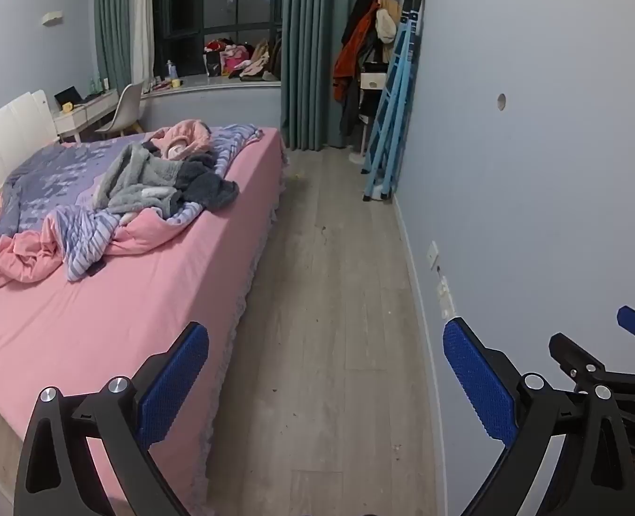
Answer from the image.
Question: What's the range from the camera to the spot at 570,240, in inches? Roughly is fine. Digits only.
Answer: 15

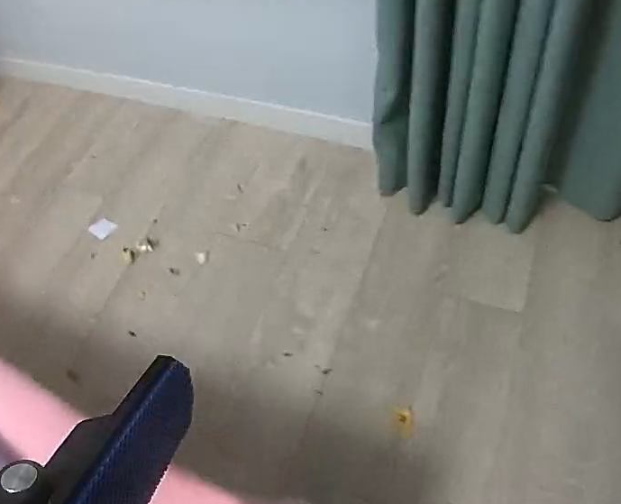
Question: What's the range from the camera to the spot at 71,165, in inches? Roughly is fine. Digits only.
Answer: 56

